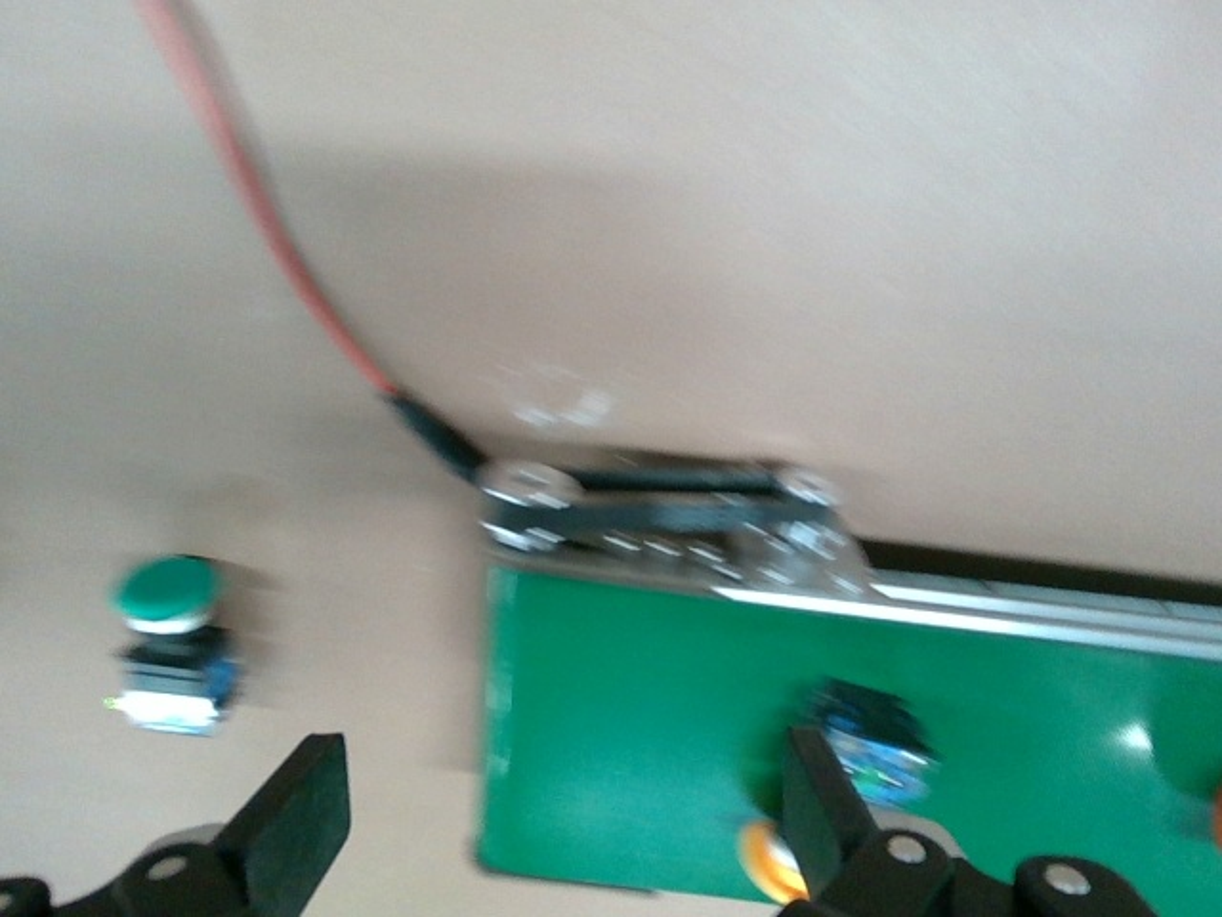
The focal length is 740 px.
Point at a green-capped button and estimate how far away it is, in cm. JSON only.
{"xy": [168, 644], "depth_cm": 31.7}
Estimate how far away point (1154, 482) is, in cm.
29.9
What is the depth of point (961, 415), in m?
0.290
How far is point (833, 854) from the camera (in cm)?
11.5
